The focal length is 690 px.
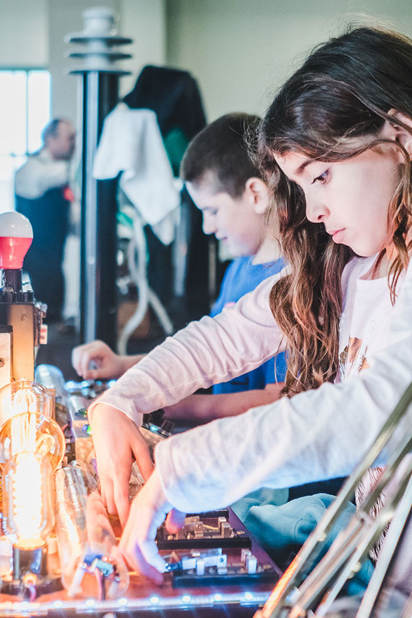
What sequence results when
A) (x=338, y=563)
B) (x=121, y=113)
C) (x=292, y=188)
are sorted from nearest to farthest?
(x=338, y=563) → (x=292, y=188) → (x=121, y=113)

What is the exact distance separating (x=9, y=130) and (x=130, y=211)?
0.84 metres

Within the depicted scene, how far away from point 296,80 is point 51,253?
2.98 meters

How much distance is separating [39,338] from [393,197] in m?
0.56

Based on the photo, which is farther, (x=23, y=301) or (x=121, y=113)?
(x=121, y=113)

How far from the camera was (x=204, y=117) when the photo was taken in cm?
349

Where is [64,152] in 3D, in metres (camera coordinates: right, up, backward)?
(-0.77, 0.86, -3.79)

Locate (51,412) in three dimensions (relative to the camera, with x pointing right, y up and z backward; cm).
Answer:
(-23, -16, -104)

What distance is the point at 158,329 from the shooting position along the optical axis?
3.71 metres

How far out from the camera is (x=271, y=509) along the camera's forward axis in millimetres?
911

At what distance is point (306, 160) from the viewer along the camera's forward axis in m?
0.91

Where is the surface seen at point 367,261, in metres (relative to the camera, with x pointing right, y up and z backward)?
(0.26, 0.08, -1.14)

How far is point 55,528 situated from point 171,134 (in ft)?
9.45

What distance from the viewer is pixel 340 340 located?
1.15 m

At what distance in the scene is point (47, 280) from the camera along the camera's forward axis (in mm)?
3811

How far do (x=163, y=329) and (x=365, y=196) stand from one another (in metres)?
2.85

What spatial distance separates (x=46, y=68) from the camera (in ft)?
12.4

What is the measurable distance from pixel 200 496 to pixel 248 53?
3355 mm

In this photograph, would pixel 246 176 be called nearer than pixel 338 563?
No

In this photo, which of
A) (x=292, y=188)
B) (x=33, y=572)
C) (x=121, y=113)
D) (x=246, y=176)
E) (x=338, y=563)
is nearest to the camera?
(x=338, y=563)

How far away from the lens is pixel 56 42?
3.69 meters

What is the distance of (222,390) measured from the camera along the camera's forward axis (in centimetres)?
187

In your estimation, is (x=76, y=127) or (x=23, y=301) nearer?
(x=23, y=301)
